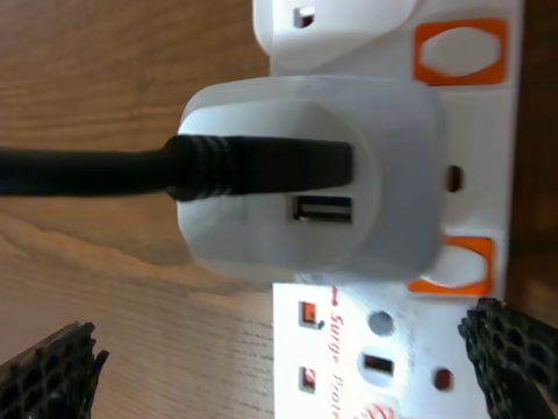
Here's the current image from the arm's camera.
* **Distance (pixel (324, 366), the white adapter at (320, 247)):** 6 centimetres
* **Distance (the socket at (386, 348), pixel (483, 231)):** 4 centimetres
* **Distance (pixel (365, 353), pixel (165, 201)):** 11 centimetres
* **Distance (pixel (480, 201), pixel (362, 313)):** 4 centimetres
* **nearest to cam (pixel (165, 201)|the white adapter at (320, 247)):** The white adapter at (320, 247)
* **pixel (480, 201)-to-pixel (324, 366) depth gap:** 2 centimetres
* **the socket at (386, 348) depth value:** 11 centimetres
